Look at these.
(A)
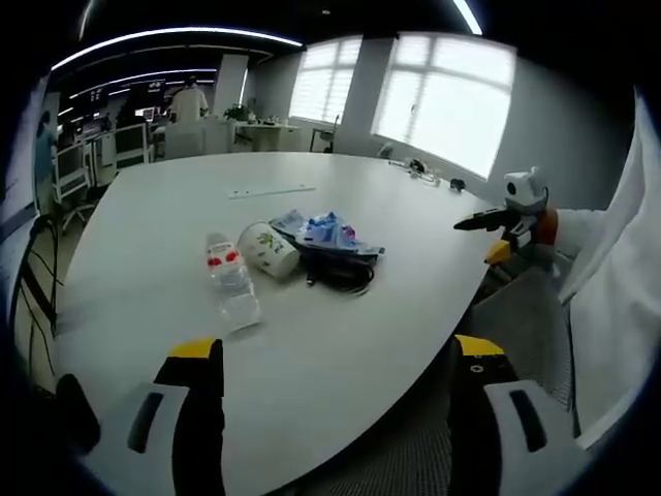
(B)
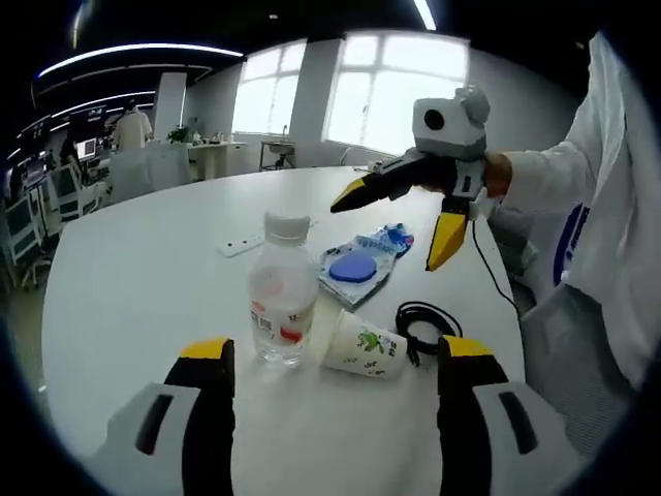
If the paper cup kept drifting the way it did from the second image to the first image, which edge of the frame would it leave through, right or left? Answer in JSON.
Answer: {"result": "left"}
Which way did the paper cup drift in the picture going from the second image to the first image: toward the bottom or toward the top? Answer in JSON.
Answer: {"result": "toward the top"}
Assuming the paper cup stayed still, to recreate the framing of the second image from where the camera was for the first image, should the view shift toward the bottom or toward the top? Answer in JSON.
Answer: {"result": "toward the top"}
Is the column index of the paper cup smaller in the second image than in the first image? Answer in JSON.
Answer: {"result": "no"}
